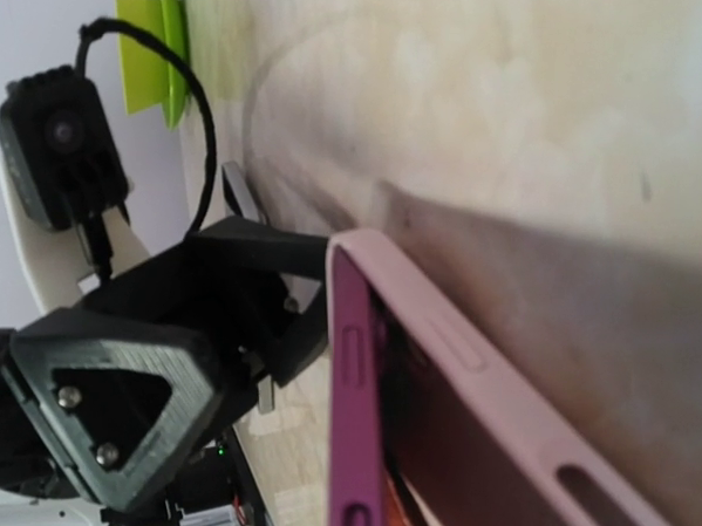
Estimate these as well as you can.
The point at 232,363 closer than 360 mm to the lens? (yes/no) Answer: yes
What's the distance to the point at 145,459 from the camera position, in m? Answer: Approximately 0.159 m.
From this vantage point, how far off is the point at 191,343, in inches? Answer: That's 5.3 in.
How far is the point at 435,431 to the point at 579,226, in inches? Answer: 1.8 in or so.
